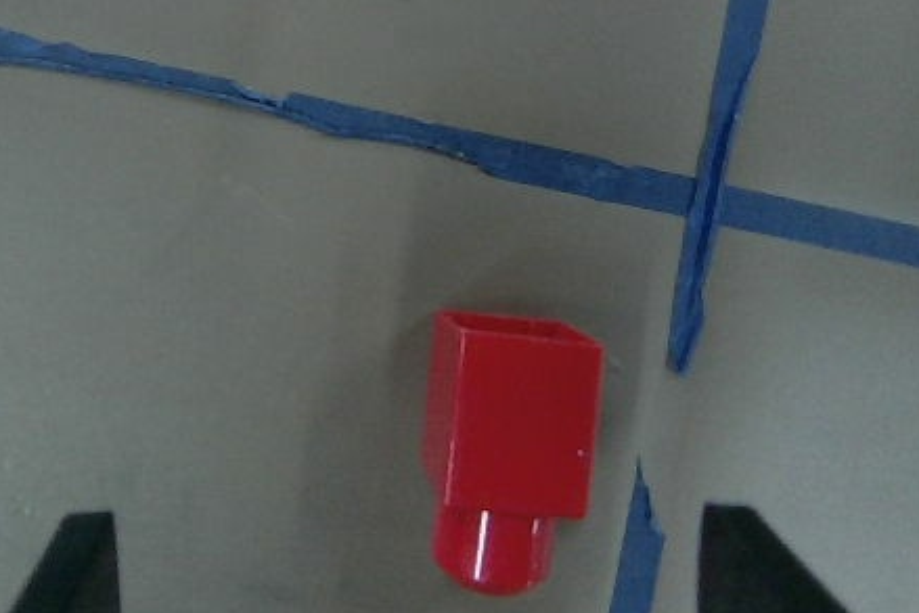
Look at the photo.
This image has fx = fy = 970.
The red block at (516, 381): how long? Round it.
6 centimetres.
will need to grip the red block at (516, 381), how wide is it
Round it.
About 4 centimetres.
